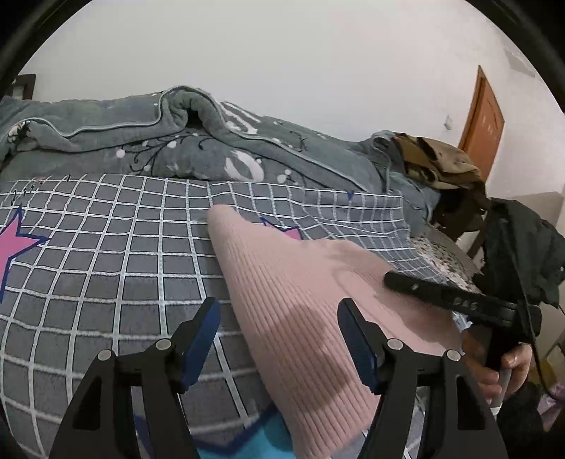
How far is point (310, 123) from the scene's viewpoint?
2.592 feet

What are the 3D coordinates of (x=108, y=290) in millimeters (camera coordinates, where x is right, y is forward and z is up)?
(-163, 158, -43)

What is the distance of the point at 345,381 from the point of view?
0.10m

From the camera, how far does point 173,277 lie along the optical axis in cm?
20.8

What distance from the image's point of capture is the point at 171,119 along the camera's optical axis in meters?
0.35

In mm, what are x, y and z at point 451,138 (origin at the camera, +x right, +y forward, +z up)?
(1208, 1022, 750)

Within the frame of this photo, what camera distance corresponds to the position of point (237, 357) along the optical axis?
15.8 cm

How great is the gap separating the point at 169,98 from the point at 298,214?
0.38m

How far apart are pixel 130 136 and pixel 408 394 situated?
0.50m

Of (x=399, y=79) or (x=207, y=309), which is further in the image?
(x=399, y=79)

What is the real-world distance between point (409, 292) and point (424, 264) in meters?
0.41

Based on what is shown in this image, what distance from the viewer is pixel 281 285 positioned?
0.17 m

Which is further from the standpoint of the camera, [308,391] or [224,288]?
[224,288]

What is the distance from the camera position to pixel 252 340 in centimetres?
14.5

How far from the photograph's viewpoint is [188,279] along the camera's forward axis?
21.5cm

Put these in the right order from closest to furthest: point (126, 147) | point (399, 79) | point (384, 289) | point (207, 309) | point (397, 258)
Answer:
point (207, 309), point (384, 289), point (126, 147), point (397, 258), point (399, 79)

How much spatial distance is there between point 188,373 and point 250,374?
0.10 m

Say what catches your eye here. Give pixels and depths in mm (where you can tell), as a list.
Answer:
- orange door (484, 113)
- pink ribbed knit garment (283, 282): 173 mm
- rumpled grey-green quilt (177, 141): 366 mm
- grey grid-patterned blanket (106, 247): 201 mm
